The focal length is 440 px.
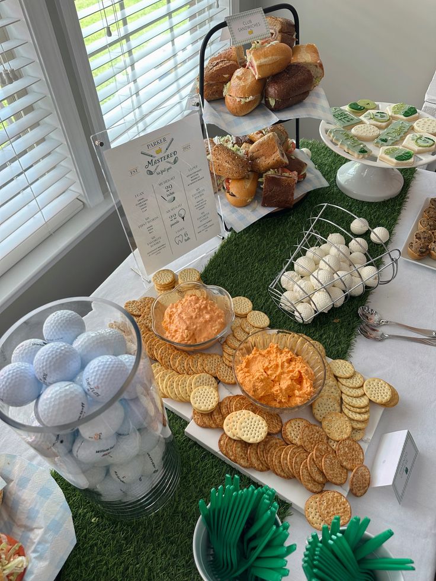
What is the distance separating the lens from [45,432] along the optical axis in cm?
51

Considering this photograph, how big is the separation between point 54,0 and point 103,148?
0.53 metres

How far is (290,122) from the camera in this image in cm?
267

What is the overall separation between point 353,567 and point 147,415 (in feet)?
1.11

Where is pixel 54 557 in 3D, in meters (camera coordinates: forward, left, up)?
(0.68, 0.25, -0.42)

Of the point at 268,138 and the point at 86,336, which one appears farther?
the point at 268,138

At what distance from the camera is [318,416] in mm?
860

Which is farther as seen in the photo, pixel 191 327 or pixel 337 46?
pixel 337 46

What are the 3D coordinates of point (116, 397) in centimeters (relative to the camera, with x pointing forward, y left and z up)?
(54, 12, -13)

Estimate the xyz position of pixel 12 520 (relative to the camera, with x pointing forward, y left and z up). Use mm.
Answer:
(712, 336, -376)

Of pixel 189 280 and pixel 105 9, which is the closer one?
pixel 189 280

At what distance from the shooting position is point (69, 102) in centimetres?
133

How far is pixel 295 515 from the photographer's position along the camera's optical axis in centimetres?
77

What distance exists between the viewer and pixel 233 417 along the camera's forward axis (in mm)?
834

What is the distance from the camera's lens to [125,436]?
2.00 feet

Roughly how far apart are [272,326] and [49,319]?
572 mm

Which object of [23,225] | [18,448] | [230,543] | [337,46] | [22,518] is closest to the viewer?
[230,543]

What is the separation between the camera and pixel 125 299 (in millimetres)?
1170

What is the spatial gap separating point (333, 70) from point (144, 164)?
184 cm

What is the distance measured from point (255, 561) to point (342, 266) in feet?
2.42

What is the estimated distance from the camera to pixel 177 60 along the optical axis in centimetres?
185

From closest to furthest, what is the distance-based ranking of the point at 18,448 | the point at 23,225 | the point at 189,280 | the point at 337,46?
the point at 18,448 < the point at 189,280 < the point at 23,225 < the point at 337,46

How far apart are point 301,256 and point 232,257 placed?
20 cm
